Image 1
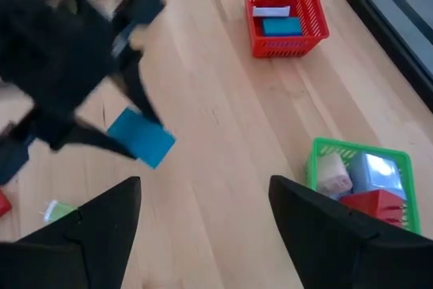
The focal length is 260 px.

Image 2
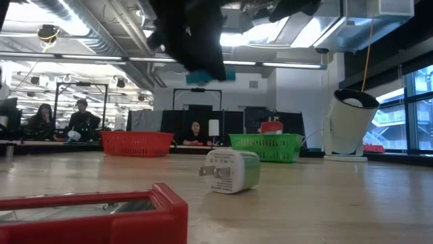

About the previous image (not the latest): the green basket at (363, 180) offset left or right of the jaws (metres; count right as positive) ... +0.199
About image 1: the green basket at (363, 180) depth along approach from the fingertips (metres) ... 0.173
